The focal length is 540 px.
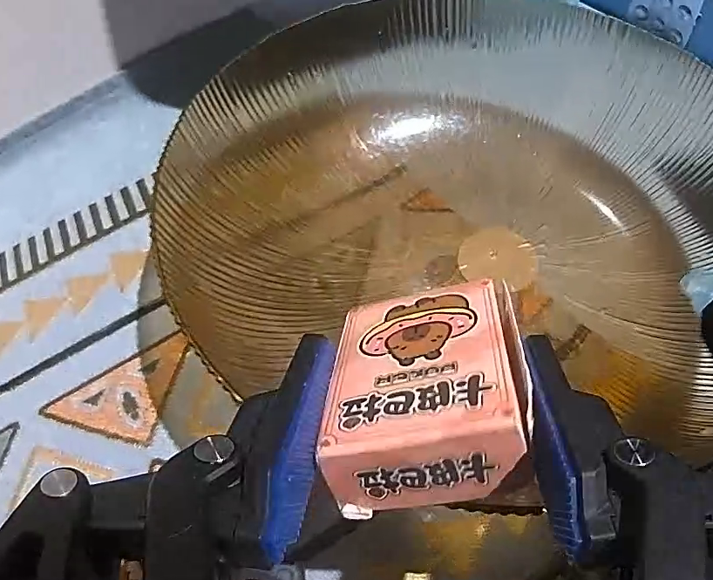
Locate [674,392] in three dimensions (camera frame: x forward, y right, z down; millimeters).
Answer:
(183, 123, 45)

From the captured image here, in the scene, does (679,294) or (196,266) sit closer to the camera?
(196,266)

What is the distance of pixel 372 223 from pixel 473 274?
55 mm

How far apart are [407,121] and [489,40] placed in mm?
70

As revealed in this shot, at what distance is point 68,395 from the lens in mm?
207

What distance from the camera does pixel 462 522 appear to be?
6.86 inches

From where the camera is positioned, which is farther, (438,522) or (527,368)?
(438,522)

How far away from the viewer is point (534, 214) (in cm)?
25.8

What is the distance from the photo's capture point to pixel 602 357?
0.21 metres

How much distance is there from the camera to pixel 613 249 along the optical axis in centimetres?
24.1

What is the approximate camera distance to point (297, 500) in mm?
83

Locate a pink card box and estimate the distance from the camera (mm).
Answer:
[424,401], 99 mm

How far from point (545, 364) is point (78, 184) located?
0.28 m

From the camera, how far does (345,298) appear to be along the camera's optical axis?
0.754 feet

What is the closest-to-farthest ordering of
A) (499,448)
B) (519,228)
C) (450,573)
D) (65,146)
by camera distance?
(499,448) → (450,573) → (519,228) → (65,146)

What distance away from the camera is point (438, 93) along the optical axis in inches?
11.63

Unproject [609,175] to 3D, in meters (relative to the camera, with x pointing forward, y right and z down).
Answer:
(0.272, 0.142, -0.062)

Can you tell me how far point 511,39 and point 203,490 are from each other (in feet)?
0.95

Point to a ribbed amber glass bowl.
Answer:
[341,118]
